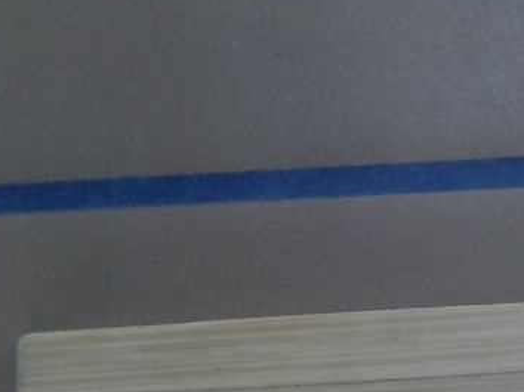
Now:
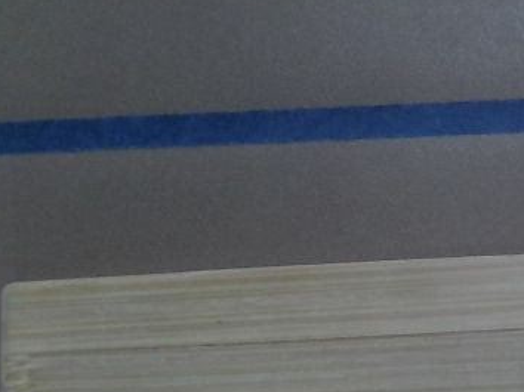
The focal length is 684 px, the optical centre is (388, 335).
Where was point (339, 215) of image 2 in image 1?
[330, 266]
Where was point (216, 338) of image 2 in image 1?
[216, 383]
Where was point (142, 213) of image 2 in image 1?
[148, 266]
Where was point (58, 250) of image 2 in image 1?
[70, 301]
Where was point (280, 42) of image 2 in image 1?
[275, 107]
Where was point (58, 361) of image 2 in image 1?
out of view
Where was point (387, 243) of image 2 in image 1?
[374, 292]
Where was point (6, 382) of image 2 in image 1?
out of view
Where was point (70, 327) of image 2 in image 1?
[81, 374]
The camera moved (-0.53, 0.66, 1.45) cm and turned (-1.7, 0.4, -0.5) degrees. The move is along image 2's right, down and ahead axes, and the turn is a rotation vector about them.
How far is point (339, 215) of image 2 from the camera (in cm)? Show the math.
Match in image 1: (330, 266)
Lens distortion: small
With the camera's turn undone = (330, 266) rotated by (1.7, -0.4, 0.5) degrees = (326, 245)
Shift in y = 245 - 215 = 30 px
Pixels from centre = 245 - 335 = -90 px
Depth = (focal length · move down - pixels from centre · move ahead) / shift = (684 · 0.66 - (-90) · 1.45) / 30 = (451.44 - (-130.5)) / 30 = 581.94 / 30 = 19.4 cm
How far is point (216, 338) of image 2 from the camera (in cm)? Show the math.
Match in image 1: (216, 383)
Lens distortion: small
With the camera's turn undone = (216, 383) rotated by (1.7, -0.4, 0.5) degrees = (211, 361)
Shift in y = 361 - 338 = 23 px
Pixels from centre = 361 - 335 = 26 px
Depth = (focal length · move down - pixels from centre · move ahead) / shift = (684 · 0.66 - 26 · 1.45) / 23 = (451.44 - 37.7) / 23 = 413.74 / 23 = 18.0 cm
